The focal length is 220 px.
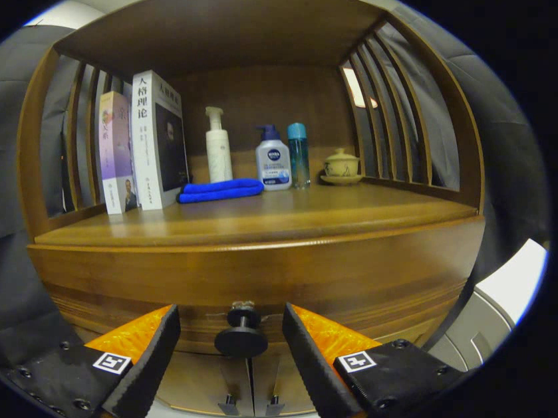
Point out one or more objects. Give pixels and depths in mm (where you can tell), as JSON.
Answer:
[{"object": "countertop", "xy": [269, 224], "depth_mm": 176}, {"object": "drawer knob", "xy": [241, 337]}]

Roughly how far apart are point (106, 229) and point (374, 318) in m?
0.29

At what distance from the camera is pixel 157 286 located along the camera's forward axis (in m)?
0.14

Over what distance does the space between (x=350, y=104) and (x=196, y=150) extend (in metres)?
0.40

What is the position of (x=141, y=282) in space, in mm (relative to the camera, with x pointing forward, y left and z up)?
(140, 108, -68)

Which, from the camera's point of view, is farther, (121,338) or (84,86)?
(84,86)

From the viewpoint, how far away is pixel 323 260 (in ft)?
0.50

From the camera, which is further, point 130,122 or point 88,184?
point 130,122

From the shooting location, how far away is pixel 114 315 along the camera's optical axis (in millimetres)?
141

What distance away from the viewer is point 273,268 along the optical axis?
0.15 metres

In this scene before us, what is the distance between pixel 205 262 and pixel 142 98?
0.980 feet

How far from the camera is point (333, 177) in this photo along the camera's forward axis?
16.70 inches

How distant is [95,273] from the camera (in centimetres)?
13.5

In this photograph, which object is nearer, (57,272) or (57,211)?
(57,272)

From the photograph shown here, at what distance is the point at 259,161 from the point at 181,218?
219mm

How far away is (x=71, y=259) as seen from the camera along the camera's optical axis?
130 mm

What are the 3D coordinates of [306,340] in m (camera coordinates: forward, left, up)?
(0.092, -0.018, -0.076)

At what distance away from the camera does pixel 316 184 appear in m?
0.48
